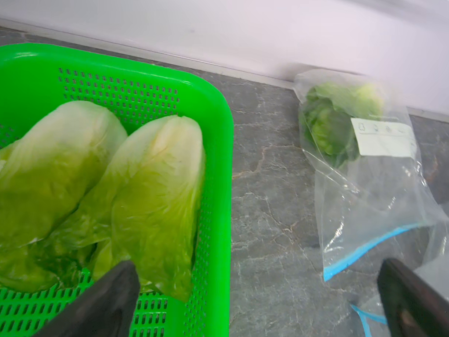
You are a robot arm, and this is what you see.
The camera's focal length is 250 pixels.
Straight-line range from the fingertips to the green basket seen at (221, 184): 6.5 inches.
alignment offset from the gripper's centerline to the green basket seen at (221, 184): Left by 1.3 inches / down by 2.8 inches.
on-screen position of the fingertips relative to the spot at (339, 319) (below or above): Above.
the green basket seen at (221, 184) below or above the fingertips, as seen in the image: Above.
